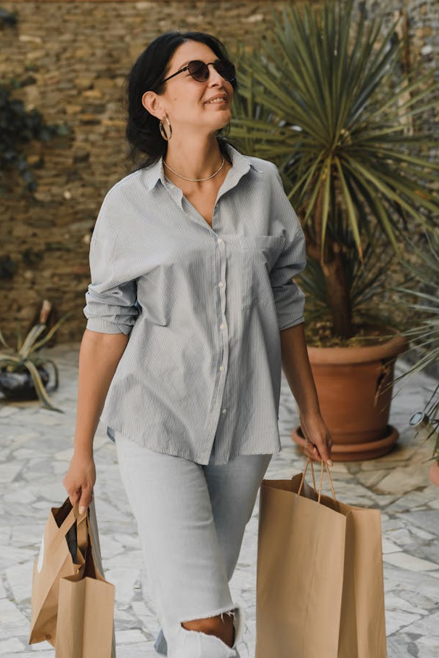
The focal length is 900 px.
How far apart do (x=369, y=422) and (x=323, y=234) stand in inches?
41.3

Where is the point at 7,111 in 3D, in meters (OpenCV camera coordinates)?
(-1.76, -1.80, 7.51)

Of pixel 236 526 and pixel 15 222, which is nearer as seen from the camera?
pixel 236 526

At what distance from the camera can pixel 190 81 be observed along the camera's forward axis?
1.96 m

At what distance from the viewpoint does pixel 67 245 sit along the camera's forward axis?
7901mm

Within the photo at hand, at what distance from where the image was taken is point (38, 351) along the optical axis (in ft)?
25.1

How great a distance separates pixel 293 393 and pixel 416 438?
2.91m

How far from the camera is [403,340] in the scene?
15.1ft

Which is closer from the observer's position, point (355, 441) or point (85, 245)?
point (355, 441)

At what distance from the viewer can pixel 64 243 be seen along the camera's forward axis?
7894 mm

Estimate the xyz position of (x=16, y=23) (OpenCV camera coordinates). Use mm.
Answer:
(-1678, -2518, 7492)

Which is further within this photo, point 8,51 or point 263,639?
point 8,51

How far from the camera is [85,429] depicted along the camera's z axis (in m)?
1.94

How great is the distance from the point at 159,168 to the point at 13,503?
2.66 m

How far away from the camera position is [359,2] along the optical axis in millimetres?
7173

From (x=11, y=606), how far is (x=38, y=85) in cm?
545

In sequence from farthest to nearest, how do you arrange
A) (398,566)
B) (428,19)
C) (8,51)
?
(8,51) → (428,19) → (398,566)

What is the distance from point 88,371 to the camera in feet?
6.40

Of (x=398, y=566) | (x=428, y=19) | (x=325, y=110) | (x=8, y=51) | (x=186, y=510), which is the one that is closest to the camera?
(x=186, y=510)

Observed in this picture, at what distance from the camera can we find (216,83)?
1951 millimetres

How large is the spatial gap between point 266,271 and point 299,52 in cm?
284

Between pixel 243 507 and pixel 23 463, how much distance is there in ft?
9.83

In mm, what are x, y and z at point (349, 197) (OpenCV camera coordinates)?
(599, -604, 4188)
